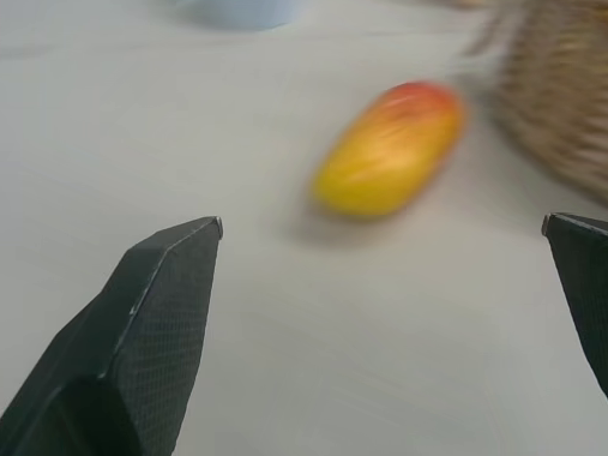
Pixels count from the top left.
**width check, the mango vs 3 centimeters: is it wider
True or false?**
true

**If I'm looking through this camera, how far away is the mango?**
Somewhere near 23.9 centimeters.

